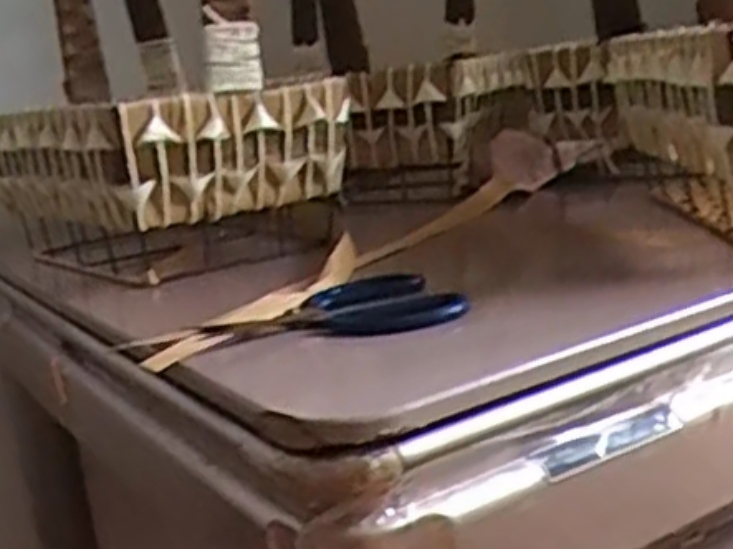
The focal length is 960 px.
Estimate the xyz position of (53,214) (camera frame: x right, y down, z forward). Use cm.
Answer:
(-31.3, -6.1, 97.7)

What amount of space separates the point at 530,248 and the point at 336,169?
0.934 feet

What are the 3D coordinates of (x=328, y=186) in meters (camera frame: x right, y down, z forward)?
(-0.035, -0.080, 0.878)

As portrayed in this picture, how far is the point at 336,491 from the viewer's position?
0.448 m

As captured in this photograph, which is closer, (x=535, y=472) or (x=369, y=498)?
(x=369, y=498)

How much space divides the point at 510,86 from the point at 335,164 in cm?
43.1

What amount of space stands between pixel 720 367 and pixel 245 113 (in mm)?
439

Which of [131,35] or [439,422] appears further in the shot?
[131,35]

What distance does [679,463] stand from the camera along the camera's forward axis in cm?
53.7

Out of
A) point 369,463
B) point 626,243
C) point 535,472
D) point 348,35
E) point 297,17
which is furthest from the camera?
point 297,17

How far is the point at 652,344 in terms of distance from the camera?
53.0 cm

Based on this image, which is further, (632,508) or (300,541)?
(632,508)

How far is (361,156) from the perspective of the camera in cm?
108.9

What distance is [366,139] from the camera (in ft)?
3.531

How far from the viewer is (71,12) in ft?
3.655

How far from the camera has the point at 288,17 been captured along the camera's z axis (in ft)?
4.606

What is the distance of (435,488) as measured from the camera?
467mm

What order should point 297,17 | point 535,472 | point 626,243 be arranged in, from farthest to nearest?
point 297,17 → point 626,243 → point 535,472

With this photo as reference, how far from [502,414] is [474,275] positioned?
57.0 centimetres

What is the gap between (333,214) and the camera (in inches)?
35.49

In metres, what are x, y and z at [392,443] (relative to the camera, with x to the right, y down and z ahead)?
(0.012, 0.079, 0.448)

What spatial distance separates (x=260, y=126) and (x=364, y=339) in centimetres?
29.9

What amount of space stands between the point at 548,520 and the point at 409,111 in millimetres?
625
